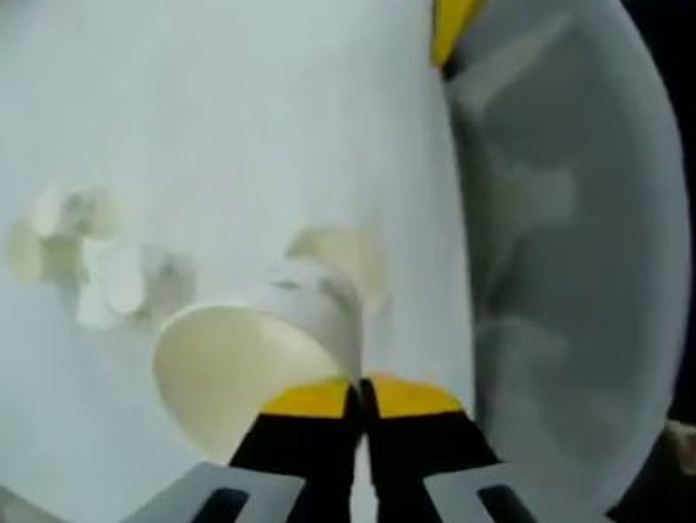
Which lies at a shorter distance from the camera: pixel column 504, row 200 or pixel column 135, row 460? Answer: Pixel column 504, row 200.
Estimate the true distance between pixel column 504, row 200 and pixel column 329, row 209. Round it. Answer: 17 centimeters.
For this image, determine the depth of pixel column 398, row 341. Round it. Answer: 36 centimeters.
Nearer to camera: pixel column 232, row 133, or pixel column 642, row 356? Answer: Pixel column 642, row 356.
